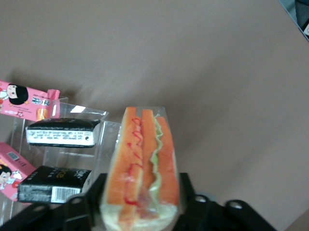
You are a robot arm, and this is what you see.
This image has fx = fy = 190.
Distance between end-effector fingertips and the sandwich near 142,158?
~24 millimetres
